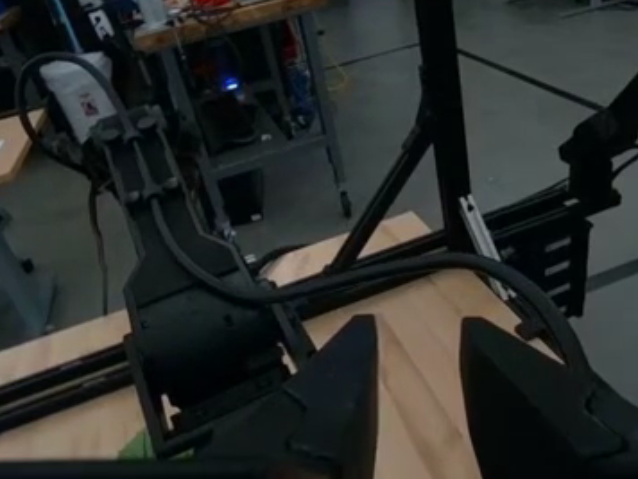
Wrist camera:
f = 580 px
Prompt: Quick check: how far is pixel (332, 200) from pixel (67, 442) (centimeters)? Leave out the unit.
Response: 259.7

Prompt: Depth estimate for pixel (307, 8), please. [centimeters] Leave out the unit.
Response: 269.5

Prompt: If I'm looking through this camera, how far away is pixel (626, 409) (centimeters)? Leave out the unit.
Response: 6.6

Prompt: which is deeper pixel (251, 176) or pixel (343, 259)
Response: pixel (251, 176)

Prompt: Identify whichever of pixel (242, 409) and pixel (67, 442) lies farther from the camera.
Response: pixel (67, 442)

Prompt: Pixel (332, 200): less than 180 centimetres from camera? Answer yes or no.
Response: no

